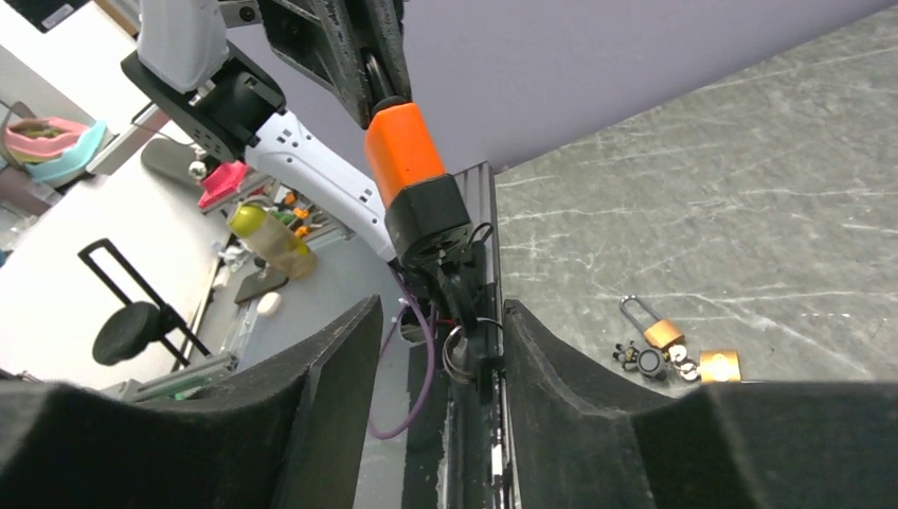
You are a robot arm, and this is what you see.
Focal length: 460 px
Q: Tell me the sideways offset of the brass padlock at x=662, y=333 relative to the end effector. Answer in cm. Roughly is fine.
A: Maybe 21 cm right.
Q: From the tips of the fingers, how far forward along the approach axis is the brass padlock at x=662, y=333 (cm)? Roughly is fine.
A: Around 15 cm to go.
